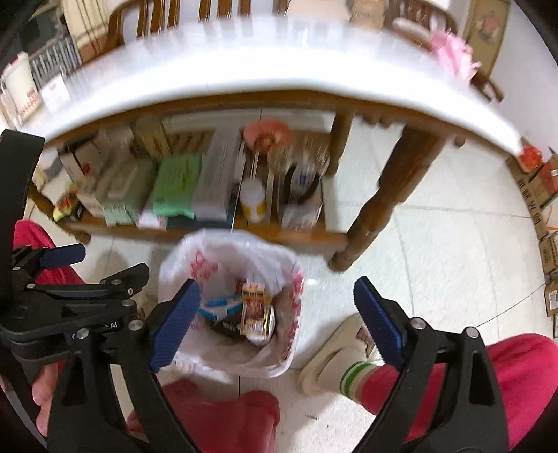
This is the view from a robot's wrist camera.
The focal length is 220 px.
Operator: I'd like to know which is nearer the camera: the spot at pixel (x=305, y=319) or the table leg near (x=391, y=195). Reply in plain English.
Robot: It's the table leg near (x=391, y=195).
Operator: Estimate the real-world distance between the table leg near (x=391, y=195) and the spot at pixel (x=197, y=181). Reply in plain English.
Robot: 362 mm or so.
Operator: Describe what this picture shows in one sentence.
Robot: A black gripper reaches under a white-topped table toward a bin with a white plastic liner, with a cluttered low shelf behind it and a person's legs nearby.
Operator: Depth estimate for the spot at pixel (x=342, y=177), please. Reply in plain English.
Robot: It's roughly 733 mm from the lens.
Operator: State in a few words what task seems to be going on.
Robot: Possibly putting trash in a bin
Operator: Distance of the spot at pixel (x=383, y=89) from the lens? Reply in plain English.
Robot: Depth: 97 mm.
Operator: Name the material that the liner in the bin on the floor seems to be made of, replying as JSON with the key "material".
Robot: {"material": "plastic"}
